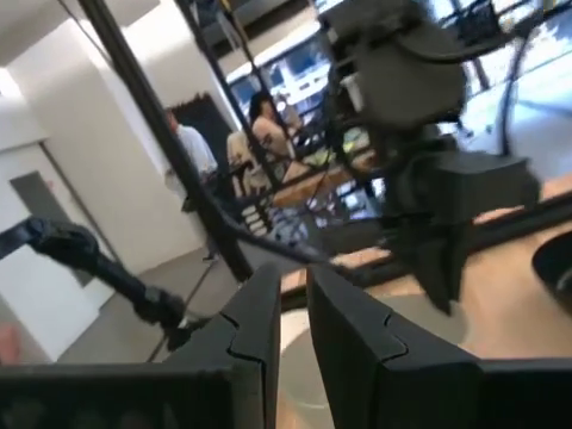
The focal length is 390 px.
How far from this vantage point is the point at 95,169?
4.55 metres

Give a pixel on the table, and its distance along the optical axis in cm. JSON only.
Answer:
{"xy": [308, 187], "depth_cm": 187.7}

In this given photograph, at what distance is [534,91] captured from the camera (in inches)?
177.70

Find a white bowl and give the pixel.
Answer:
(302, 362)

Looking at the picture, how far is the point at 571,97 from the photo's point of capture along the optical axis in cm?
384.8

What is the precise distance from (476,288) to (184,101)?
448.5 cm

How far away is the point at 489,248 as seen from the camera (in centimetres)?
73.8

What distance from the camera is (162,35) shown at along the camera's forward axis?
4405 millimetres

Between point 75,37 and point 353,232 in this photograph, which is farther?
point 75,37

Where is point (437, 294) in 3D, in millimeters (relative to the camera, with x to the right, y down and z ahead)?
(122, 65, 320)

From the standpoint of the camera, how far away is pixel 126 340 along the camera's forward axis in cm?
337.6

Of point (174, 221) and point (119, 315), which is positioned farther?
point (174, 221)

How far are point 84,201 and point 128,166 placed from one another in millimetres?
775

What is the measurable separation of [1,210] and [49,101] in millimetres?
1428

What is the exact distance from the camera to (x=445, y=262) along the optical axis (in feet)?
1.04

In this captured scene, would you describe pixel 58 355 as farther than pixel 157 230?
No

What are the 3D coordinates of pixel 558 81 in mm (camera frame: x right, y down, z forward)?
(2994, -1465, 4414)

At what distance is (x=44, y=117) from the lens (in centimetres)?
437.2

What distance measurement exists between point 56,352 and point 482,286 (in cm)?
407.1
